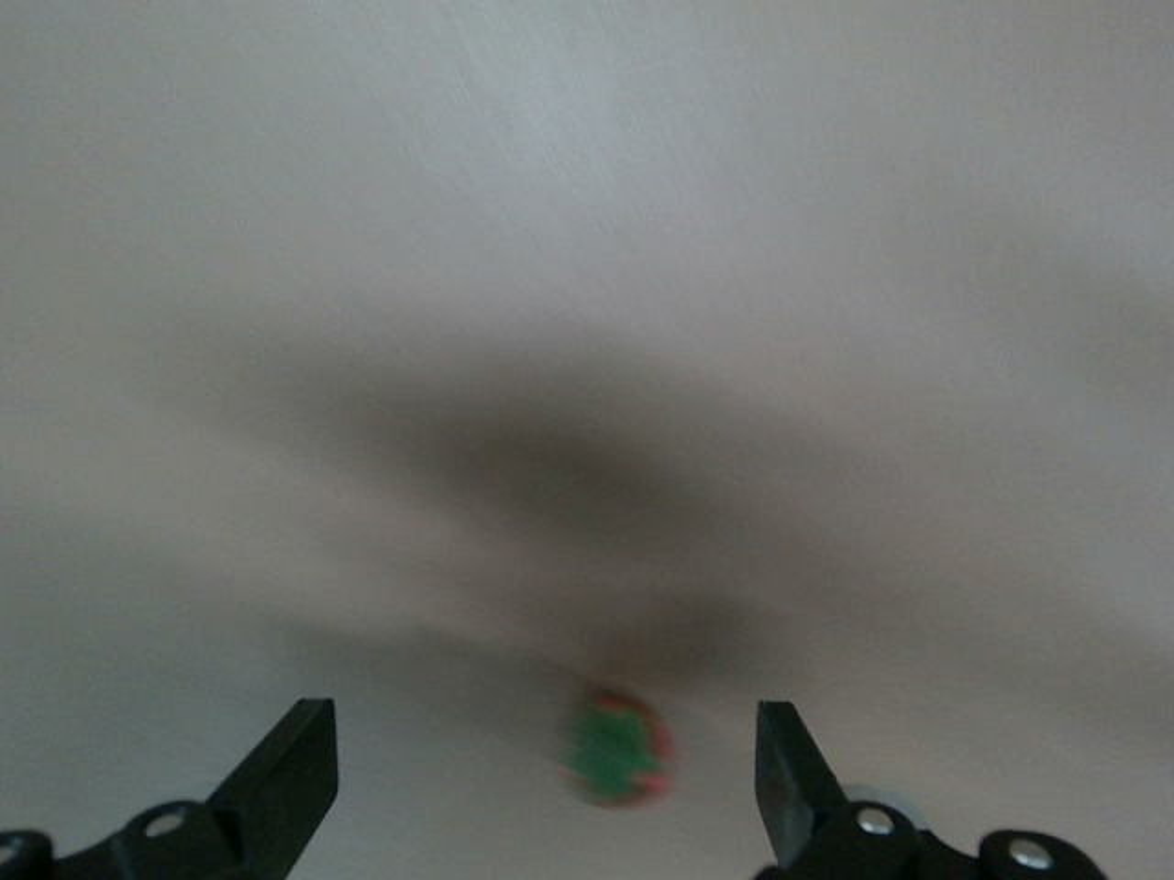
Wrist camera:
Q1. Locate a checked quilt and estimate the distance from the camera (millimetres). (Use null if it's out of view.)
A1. null

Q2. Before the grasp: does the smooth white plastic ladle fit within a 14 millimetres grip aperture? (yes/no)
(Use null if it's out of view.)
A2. null

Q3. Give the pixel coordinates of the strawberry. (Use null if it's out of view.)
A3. (619, 745)

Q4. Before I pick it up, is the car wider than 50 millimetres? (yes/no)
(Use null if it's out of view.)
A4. null

